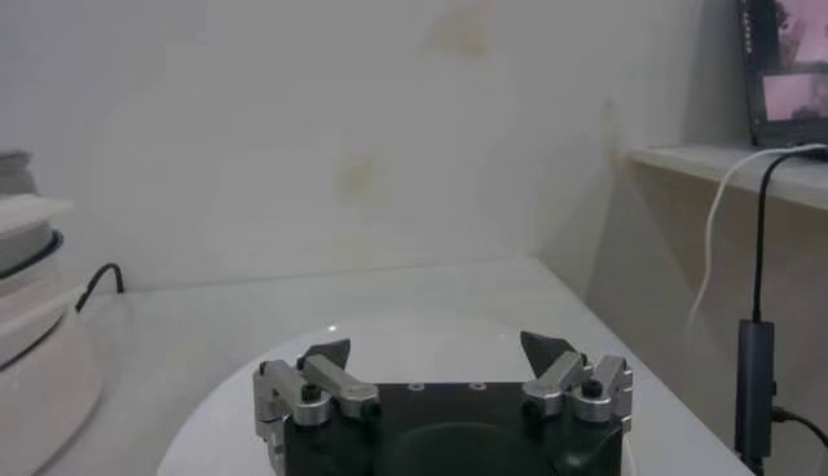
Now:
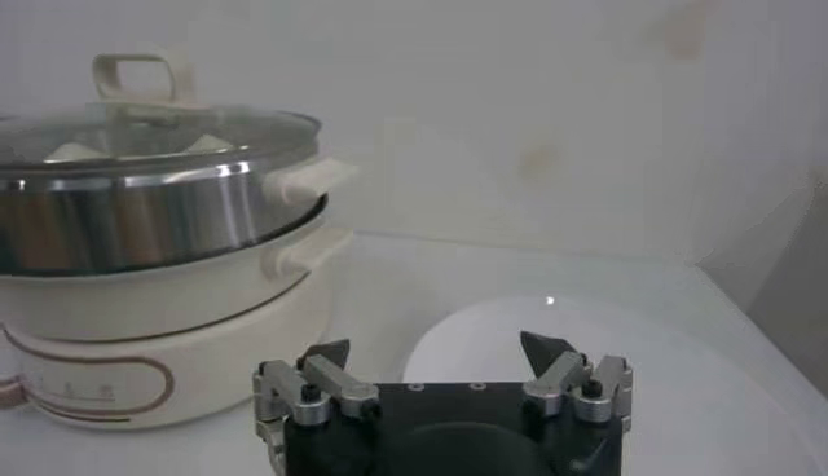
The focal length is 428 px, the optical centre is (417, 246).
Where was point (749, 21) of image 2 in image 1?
[518, 20]
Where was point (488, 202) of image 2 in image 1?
[314, 228]
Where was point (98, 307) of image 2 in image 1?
out of view
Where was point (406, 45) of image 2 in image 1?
[184, 69]
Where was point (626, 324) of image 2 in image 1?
[454, 329]
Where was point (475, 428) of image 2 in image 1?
on the gripper
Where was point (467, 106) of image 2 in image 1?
[268, 128]
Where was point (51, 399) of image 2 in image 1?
out of view
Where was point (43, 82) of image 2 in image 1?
out of view
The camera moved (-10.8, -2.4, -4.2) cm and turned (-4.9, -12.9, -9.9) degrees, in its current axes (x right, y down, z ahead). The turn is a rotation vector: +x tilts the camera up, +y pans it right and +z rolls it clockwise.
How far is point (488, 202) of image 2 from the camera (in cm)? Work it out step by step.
Same point in image 1: (314, 228)
Lens distortion: small
Without the rotation = (314, 228) rotated by (4.9, 12.9, 9.9) degrees = (419, 183)
Shift in x = 419 - 488 = -69 px
Pixels from centre = 419 - 417 = 2 px
Depth = (focal length * move right - pixels from centre * move ahead) / shift = (428 * (-10.8) - 2 * (-4.2)) / (-69) = (-4622.4 - (-8.4)) / (-69) = -4614 / (-69) = 66.9 cm
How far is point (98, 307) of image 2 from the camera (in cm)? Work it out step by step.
Same point in image 1: out of view, so can't triangulate
Estimated depth: about 28.1 cm
